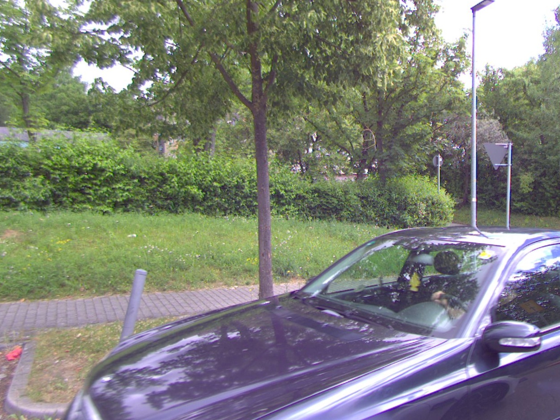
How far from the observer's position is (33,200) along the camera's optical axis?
32.2 ft

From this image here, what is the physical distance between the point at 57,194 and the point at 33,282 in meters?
4.42

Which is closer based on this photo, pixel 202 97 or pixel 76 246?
pixel 202 97

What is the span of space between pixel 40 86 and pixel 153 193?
3922 millimetres

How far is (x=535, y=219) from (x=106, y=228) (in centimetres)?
1965

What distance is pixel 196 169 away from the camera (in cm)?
1121

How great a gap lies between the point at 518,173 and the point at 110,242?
19.8 metres

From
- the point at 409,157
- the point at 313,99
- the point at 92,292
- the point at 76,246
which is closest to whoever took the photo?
the point at 313,99

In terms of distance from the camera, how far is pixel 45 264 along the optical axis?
23.8 feet

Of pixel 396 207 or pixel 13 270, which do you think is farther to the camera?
pixel 396 207

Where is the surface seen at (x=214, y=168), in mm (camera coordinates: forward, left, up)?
(11405, 1593, 991)

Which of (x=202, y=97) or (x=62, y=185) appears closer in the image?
(x=202, y=97)

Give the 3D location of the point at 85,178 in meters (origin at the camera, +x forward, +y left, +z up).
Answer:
(10.30, 4.15, 0.65)

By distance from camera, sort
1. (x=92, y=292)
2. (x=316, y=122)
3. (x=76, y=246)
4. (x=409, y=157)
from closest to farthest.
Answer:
(x=92, y=292) < (x=76, y=246) < (x=409, y=157) < (x=316, y=122)

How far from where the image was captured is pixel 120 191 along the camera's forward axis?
10399 mm

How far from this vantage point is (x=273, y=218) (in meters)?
11.5

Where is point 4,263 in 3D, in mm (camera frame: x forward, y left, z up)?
(7116, 3984, -760)

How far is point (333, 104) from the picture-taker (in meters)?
4.90

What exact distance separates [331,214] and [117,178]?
18.6 ft

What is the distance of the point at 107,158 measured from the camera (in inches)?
410

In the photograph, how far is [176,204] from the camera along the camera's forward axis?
1123cm

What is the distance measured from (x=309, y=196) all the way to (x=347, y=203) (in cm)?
132

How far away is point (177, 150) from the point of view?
1095 cm
